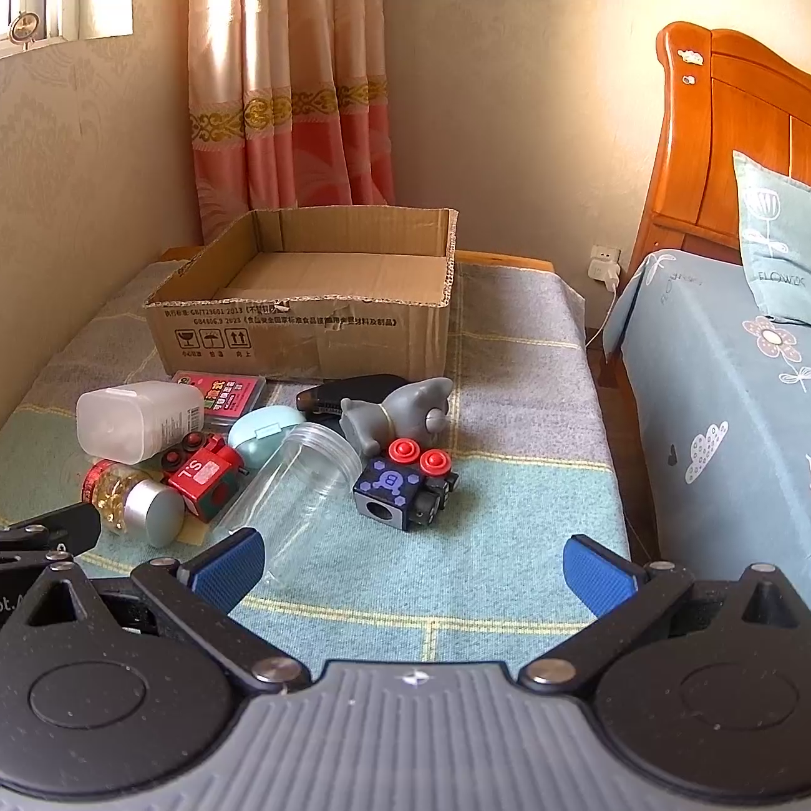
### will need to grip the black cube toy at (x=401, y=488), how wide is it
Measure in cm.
Close to 5.3 centimetres.

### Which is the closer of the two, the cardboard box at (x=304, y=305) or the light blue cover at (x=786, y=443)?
I'd say the cardboard box.

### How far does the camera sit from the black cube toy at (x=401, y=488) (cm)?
About 27.0 centimetres from the camera.

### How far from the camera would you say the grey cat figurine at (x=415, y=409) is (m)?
Approximately 0.296 metres.

